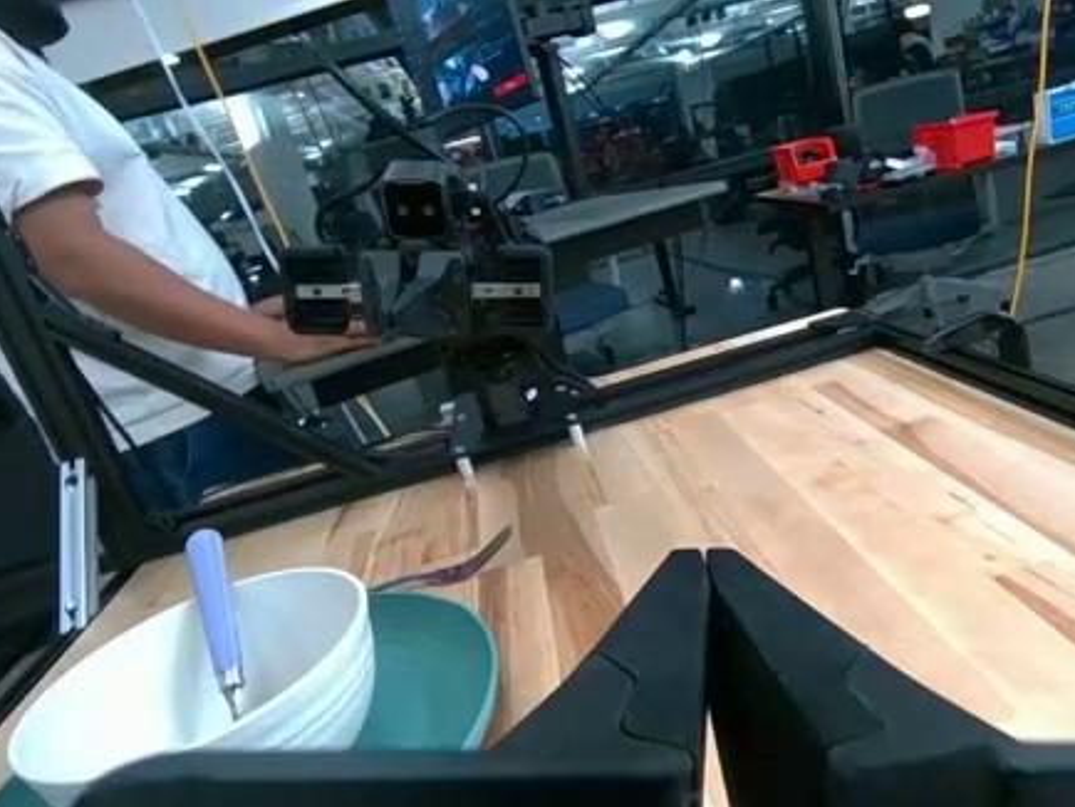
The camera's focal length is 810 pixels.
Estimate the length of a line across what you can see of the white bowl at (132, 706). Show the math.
Physical span ≈ 14.7 cm
Opposite edges: (18, 723), (371, 646)
Span in the image = √((371 - 18)² + (723 - 646)²) = 361 px
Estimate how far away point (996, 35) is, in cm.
384.6
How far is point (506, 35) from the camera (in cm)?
129.2
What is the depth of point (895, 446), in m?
0.577
